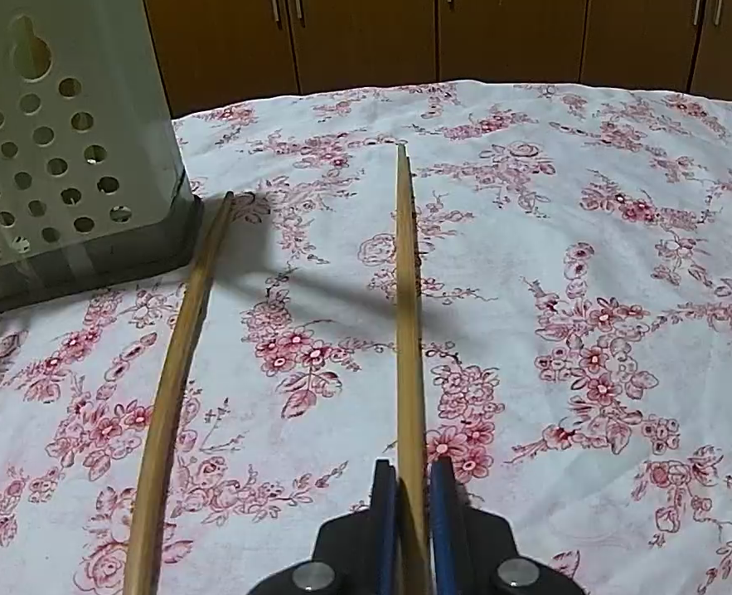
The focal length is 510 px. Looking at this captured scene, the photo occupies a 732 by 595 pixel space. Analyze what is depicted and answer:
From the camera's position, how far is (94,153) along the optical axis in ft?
0.567

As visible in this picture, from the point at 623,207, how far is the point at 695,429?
12.3cm

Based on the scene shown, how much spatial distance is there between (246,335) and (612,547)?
135 mm

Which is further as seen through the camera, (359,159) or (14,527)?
(359,159)

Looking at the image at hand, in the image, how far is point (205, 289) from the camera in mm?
196

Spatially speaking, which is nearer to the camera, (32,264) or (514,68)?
(32,264)

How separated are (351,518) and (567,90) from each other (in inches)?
13.22

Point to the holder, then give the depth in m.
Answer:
[26, 145], 0.160 m

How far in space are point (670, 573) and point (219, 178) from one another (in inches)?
10.36

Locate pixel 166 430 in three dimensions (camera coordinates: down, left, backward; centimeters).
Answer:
(4.0, 6.3, -14.8)

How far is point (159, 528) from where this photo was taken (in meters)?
0.125

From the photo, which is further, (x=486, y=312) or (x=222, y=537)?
(x=486, y=312)

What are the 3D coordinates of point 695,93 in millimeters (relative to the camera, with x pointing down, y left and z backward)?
(-695, -1028, -1297)

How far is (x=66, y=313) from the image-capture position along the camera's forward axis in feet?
0.651

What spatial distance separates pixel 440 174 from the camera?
9.67 inches

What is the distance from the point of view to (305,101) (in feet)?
1.074

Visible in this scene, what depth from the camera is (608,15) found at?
45.82 inches

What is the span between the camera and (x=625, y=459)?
125 millimetres
